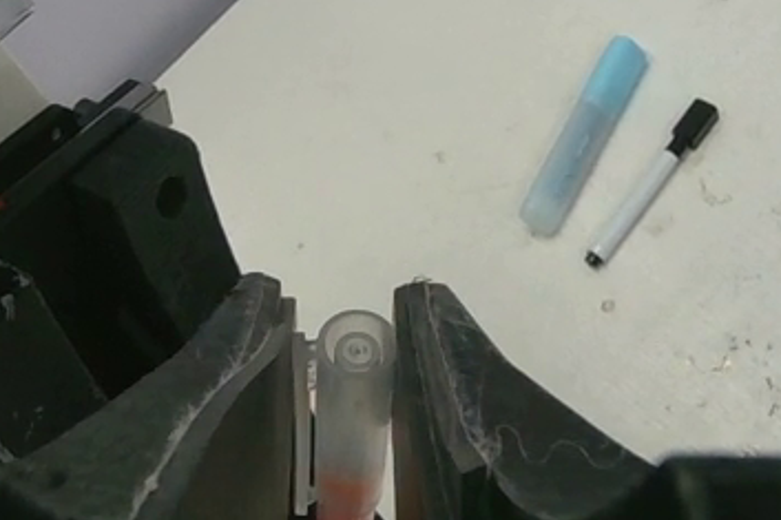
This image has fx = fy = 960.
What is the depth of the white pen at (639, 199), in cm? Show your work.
Actual size: about 10.4 cm
Endpoints: (591, 264), (710, 105)
Size in pixels = sqrt((710 - 591)^2 + (264 - 105)^2) = 199 px
Depth = focal length * actual size / size in pixels = 960 * 10.4 / 199 = 50.2 cm
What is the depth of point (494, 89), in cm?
57.0
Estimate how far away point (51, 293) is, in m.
0.171
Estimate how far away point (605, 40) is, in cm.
55.4
